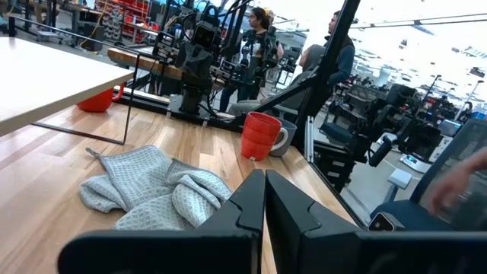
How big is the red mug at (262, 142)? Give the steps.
Actual span ≈ 11.5 cm
Edges: (258, 160), (269, 116)
Apparent span = √((269 − 258)² + (160 − 116)²) = 45 px
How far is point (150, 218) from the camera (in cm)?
30.4
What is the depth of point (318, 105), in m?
0.788
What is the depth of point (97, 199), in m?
0.325
